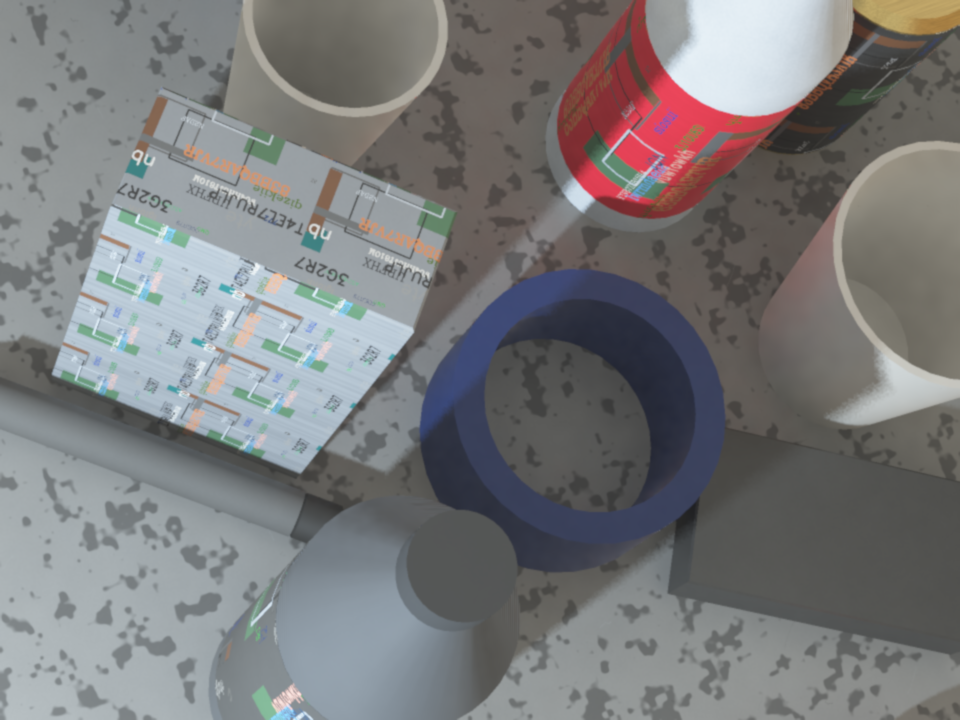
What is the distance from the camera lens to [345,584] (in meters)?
0.666

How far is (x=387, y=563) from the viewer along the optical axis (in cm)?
65.5

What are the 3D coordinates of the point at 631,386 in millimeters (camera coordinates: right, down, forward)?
(56, 10, 889)

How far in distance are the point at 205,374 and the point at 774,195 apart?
0.857ft

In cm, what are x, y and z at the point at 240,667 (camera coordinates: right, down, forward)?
(-7.5, 9.6, 75.8)

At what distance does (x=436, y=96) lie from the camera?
90.3 cm

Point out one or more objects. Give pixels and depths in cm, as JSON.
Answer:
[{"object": "box", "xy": [247, 286], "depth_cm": 69.3}]

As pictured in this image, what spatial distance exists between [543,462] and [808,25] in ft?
0.642

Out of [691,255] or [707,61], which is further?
[691,255]

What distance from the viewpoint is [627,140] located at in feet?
2.771

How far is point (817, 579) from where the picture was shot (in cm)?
86.3

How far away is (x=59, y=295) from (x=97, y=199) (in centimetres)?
3.8

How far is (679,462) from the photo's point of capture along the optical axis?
841 millimetres

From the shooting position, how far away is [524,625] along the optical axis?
0.853m

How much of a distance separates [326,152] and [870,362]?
196 mm

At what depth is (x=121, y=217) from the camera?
67.6 cm

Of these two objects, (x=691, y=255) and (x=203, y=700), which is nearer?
(x=203, y=700)

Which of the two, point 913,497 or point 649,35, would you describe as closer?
point 649,35
